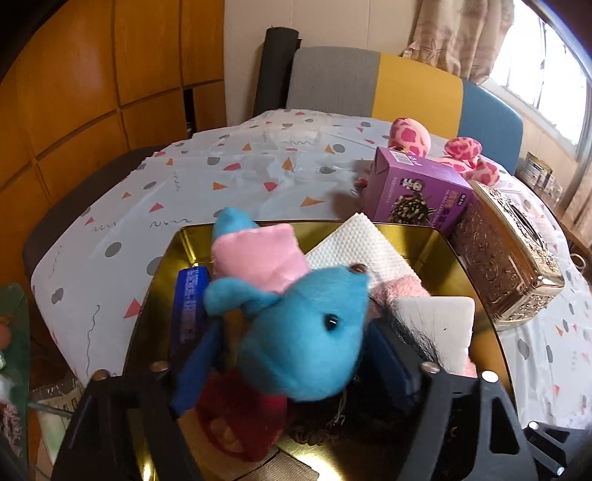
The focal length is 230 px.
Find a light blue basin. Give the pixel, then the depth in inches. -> This photo doesn't show any light blue basin.
Quick one: depth of the spot at (402, 177)? Measure in inches. -> about 8.0 inches
Point to the purple box. -> (418, 192)
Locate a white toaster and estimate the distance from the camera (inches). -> No white toaster in view, so I can't say.
Depth reading at the spot at (263, 385)? Measure in inches. -> about 3.4 inches
